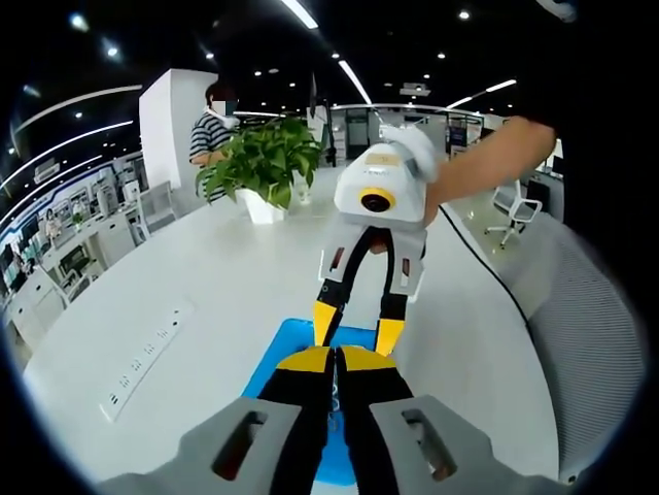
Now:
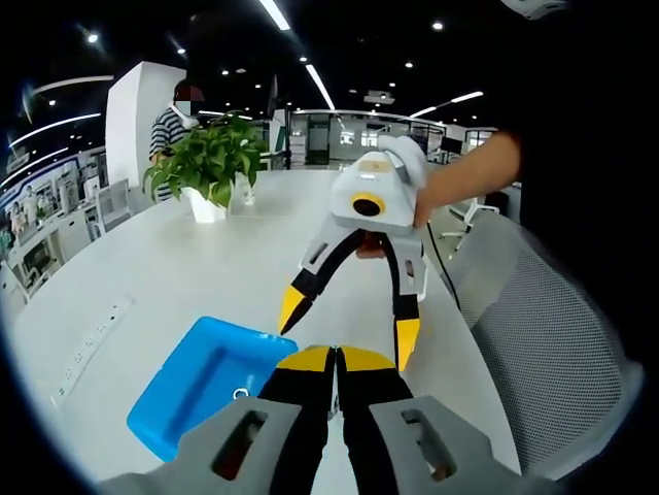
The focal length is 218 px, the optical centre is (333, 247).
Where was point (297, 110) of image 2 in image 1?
[333, 106]
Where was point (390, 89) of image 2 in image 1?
[425, 80]
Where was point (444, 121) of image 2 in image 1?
[481, 111]
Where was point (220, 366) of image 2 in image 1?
hidden
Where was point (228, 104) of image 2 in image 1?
[263, 104]
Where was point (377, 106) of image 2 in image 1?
[413, 99]
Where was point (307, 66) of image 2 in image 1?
[340, 62]
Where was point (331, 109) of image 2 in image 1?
[367, 104]
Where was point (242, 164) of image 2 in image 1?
[300, 165]
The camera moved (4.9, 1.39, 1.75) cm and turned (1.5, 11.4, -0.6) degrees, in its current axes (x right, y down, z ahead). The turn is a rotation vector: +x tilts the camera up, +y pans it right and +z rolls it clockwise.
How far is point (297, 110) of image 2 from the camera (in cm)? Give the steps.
Match in image 1: (333, 106)
Lens distortion: too large to triangulate
Estimated depth: about 514.5 cm
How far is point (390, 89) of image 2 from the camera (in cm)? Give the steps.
Match in image 1: (425, 80)
Lens distortion: too large to triangulate
Estimated depth: about 399.6 cm
